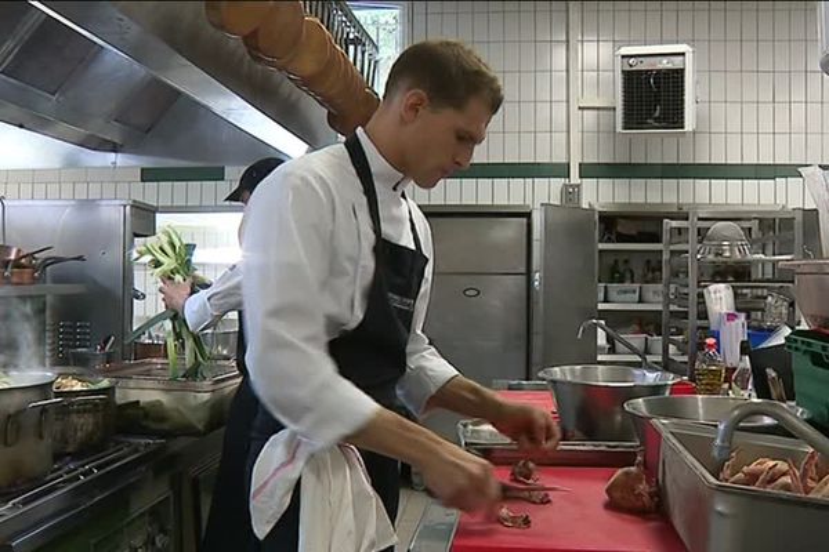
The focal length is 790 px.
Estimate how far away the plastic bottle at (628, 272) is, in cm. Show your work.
Edges: (627, 258), (628, 283)
Actual size ≈ 17.7 cm
Size in pixels = √((628 - 627)² + (283 - 258)²) = 25 px
Distance from the camera = focal length · actual size / size in pixels = 790 · 17.7 / 25 = 559.3 cm
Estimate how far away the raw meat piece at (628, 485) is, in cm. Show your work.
Edges: (639, 456), (639, 513)
Actual size ≈ 11.6 cm
Size in pixels = 513 - 456 = 57 px
Distance from the camera = focal length · actual size / size in pixels = 790 · 11.6 / 57 = 160.8 cm
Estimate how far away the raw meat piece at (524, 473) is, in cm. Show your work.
Edges: (509, 473), (537, 473)
Actual size ≈ 6.3 cm
Size in pixels = 537 - 509 = 28 px
Distance from the camera = focal length · actual size / size in pixels = 790 · 6.3 / 28 = 177.8 cm
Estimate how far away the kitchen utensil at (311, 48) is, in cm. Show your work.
Edges: (319, 20), (291, 78)
Actual size ≈ 20.9 cm
Size in pixels = √((319 - 291)² + (78 - 20)²) = 64 px
Distance from the camera = focal length · actual size / size in pixels = 790 · 20.9 / 64 = 258.0 cm
